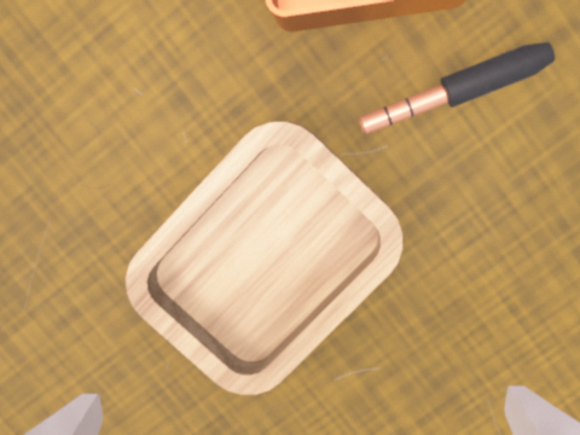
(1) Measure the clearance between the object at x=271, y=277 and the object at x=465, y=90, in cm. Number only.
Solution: 1
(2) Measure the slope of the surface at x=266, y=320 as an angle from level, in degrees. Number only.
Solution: 0
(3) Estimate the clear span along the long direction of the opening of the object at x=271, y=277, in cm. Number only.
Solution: 7
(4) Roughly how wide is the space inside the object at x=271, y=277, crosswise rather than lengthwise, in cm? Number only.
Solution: 5
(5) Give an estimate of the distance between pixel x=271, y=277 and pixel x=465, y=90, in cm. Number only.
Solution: 9
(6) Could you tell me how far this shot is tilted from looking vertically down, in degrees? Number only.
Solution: 10
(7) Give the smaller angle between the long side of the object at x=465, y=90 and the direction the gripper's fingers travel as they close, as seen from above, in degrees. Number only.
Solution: 21
